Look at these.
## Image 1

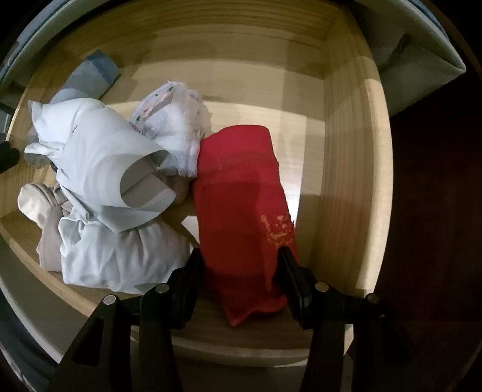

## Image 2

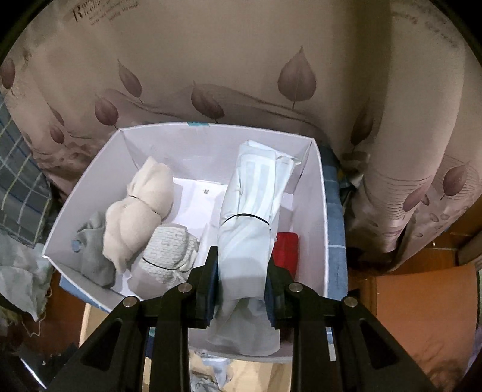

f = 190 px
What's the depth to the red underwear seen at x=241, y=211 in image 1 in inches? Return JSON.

{"estimate_in": 3.9}

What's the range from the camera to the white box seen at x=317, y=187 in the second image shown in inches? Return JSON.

{"estimate_in": 6.8}

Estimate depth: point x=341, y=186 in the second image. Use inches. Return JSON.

{"estimate_in": 15.2}

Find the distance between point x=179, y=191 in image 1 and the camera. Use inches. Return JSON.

{"estimate_in": 4.5}

